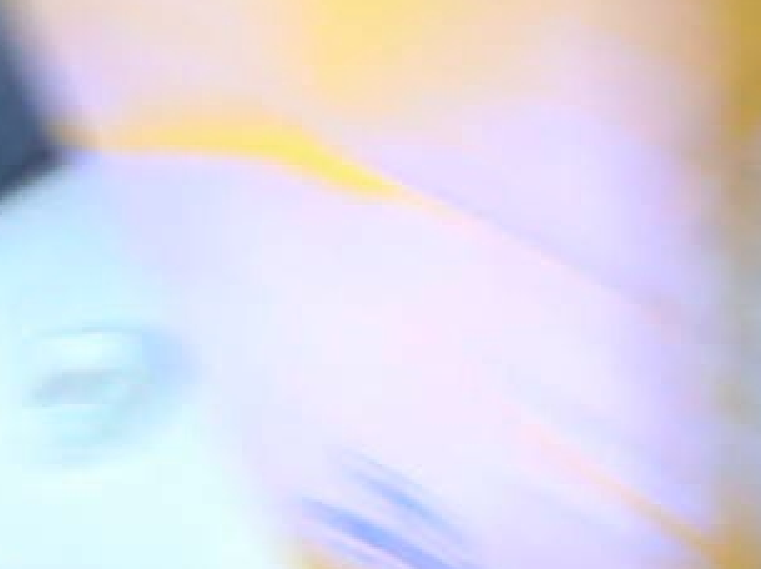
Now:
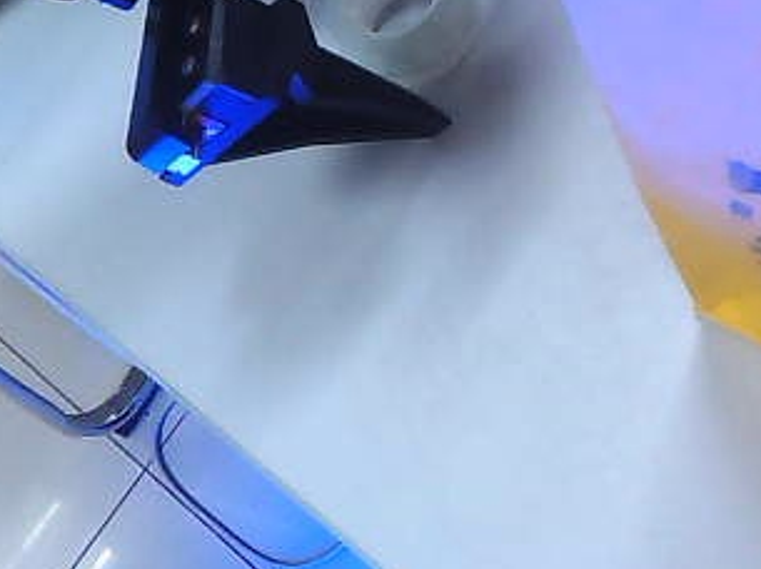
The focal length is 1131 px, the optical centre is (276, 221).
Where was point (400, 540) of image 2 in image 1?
out of view
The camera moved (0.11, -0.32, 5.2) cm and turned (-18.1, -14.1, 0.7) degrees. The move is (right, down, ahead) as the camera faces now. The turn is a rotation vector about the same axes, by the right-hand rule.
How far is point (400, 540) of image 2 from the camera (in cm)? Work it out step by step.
In image 1: out of view, so can't triangulate
Depth by eye ≈ 29.2 cm
